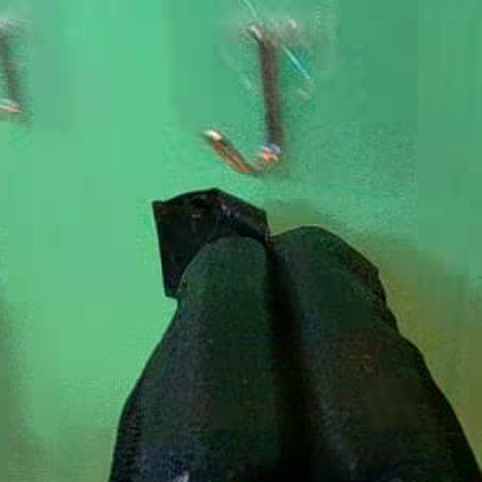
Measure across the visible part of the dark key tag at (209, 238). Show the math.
Real size ≈ 2.0 cm
Opposite edges: (159, 249), (267, 227)
Apparent size = √((267 − 159)² + (249 − 227)²) = 110 px
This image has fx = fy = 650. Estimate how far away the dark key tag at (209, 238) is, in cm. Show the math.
Depth = focal length × real size ÷ apparent size = 650 × 2.0 ÷ 110 = 11.8 cm
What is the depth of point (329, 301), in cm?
7.9
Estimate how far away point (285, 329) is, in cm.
7.8
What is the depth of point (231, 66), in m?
0.114
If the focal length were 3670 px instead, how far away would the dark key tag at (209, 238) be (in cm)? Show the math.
Depth = focal length × real size ÷ apparent size = 3670 × 2.0 ÷ 110 = 66.7 cm
